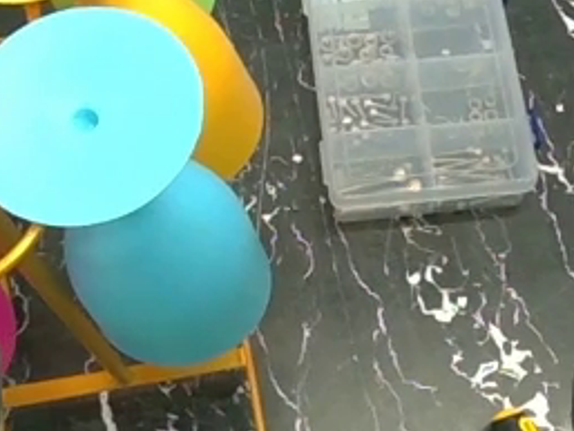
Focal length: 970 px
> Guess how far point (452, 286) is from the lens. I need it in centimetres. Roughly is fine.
63 centimetres.
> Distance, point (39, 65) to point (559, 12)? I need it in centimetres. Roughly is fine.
It's about 51 centimetres.
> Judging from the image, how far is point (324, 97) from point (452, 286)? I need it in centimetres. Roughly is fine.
15 centimetres
